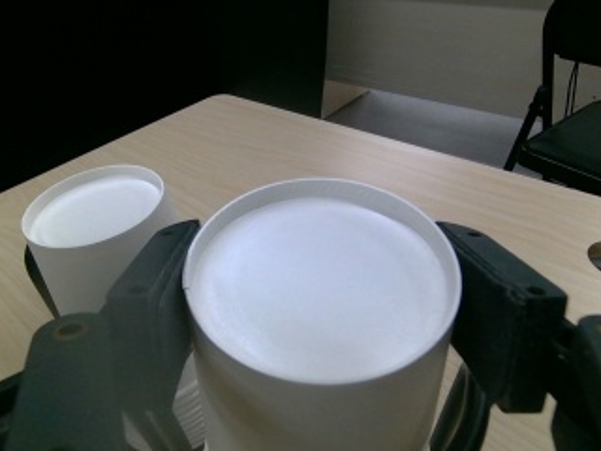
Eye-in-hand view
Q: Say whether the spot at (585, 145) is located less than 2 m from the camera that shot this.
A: yes
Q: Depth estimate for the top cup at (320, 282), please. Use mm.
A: around 85 mm
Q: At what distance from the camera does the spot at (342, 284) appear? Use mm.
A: around 84 mm
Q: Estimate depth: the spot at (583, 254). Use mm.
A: around 332 mm
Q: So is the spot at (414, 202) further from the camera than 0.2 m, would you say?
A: yes
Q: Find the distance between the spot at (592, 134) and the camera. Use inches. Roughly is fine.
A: around 37 in
